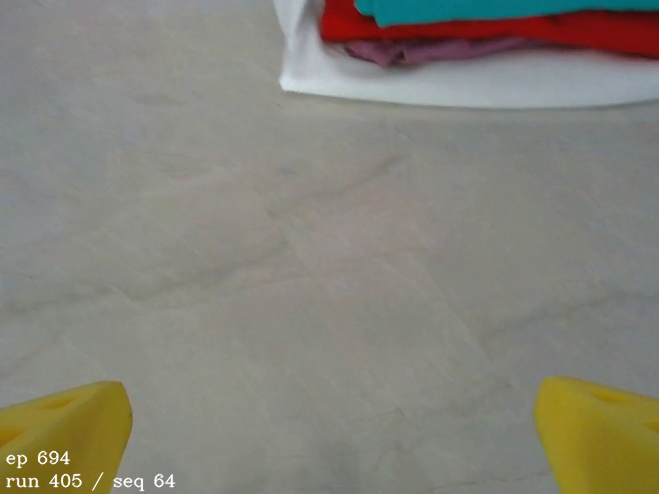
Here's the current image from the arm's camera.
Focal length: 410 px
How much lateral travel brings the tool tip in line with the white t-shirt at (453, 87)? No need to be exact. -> 0.09 metres to the right
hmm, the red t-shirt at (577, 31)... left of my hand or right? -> right
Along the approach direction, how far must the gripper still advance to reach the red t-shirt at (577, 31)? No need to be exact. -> 0.23 metres
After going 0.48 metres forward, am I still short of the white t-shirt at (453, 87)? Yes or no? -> no
